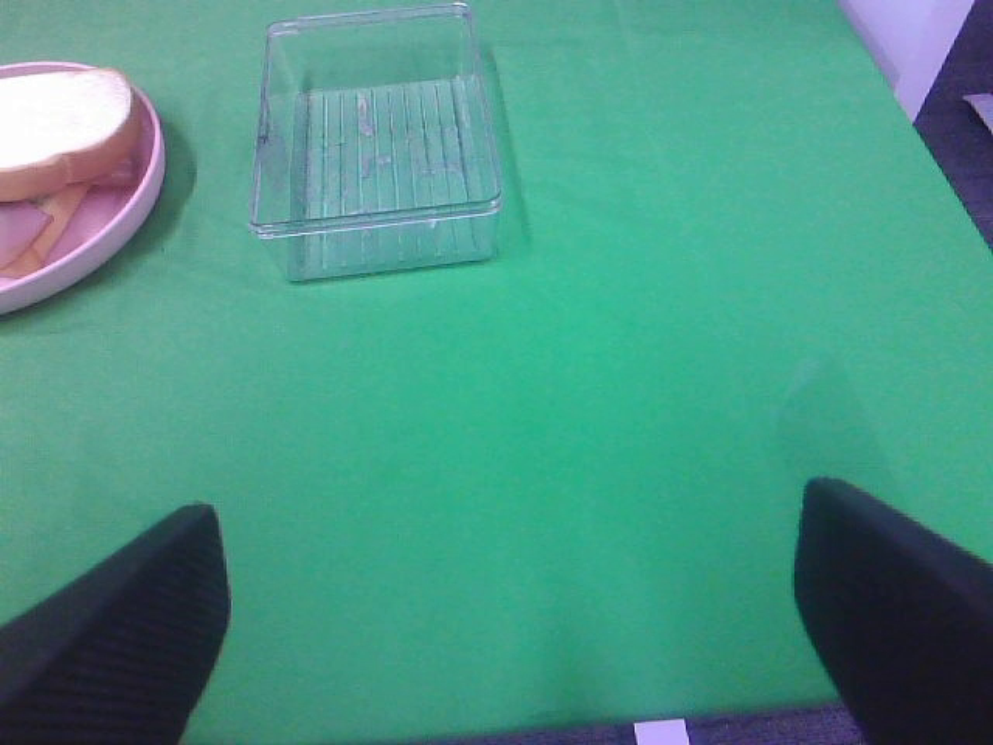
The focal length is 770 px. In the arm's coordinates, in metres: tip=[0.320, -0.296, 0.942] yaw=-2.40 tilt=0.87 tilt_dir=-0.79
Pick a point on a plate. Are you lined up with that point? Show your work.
Plate: at (112, 213)
Going straight down, the gripper lands at: (505, 687)
Gap right in the image ≈ -0.228 m
Gap up in the image ≈ 0.262 m
Image right, in the arm's axes = (cos(yaw), sin(yaw)) = (cos(-2.40), sin(-2.40)) = (-0.737, -0.675)
Image up, in the arm's axes = (-sin(yaw), cos(yaw)) = (0.675, -0.737)
Move = gap right * image right + gap up * image up = -0.228 * (-0.737, -0.675) + 0.262 * (0.675, -0.737) = (0.345, -0.039) m
Target = tip + move = (0.320, -0.296) + (0.345, -0.039) = (0.665, -0.335) m
Length of the move = sqrt(0.345^2 + (-0.039)^2) = 0.347 m
Lined up (within 0.02 m)? 0.347 >= 0.02, so no
